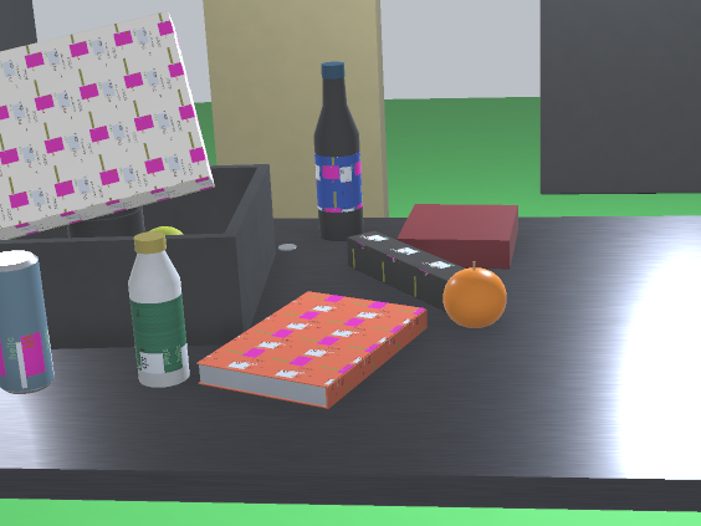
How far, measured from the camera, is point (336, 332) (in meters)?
1.28

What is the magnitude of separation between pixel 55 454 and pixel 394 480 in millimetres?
305

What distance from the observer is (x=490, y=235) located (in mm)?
1516

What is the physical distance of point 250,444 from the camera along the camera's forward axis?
110.2 centimetres

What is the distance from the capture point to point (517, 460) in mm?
1047

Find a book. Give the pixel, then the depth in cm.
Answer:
(313, 348), 124.3 cm

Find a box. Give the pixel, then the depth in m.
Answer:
[72, 128], 1.418 m

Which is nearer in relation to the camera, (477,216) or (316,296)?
(316,296)

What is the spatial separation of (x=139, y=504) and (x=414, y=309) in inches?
50.46

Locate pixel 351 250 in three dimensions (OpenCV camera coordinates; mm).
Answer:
(1, -15, 1530)

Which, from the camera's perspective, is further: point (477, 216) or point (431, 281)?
point (477, 216)

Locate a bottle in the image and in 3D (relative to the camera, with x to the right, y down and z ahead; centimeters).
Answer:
[337,161], at (-1.7, -13.2, 160.6)

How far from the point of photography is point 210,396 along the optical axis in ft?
3.95

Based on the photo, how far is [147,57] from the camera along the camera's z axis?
4.695 ft

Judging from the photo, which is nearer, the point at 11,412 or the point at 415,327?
the point at 11,412

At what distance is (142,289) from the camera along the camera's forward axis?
1196 mm

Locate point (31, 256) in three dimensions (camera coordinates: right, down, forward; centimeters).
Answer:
(-30.8, -0.6, 120.7)

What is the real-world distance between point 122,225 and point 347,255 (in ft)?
0.96

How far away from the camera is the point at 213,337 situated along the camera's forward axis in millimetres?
1322

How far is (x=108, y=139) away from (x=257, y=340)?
1.040 feet
